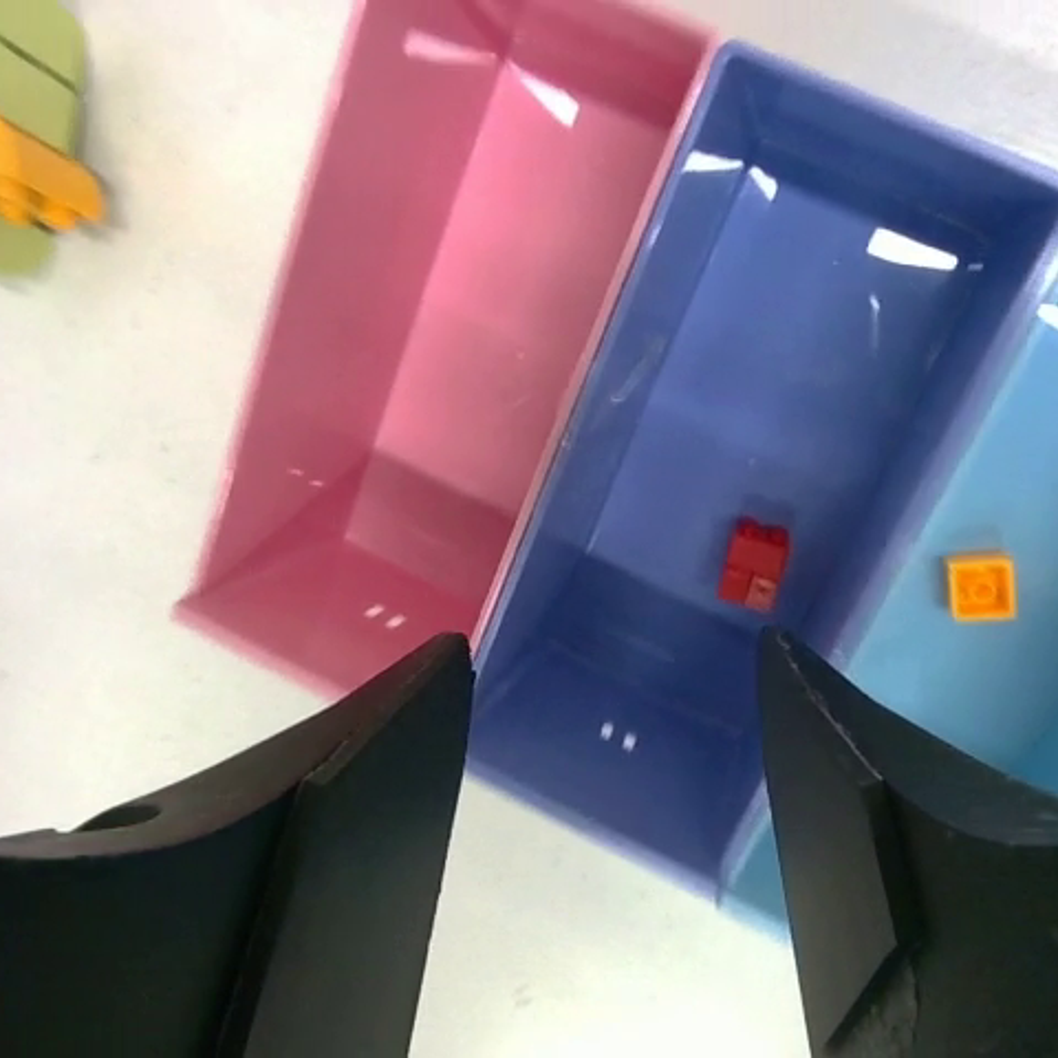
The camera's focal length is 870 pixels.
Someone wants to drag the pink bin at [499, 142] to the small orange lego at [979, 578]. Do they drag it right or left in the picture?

right

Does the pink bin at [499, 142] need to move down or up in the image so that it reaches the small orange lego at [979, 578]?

down

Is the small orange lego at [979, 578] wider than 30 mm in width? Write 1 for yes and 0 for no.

0

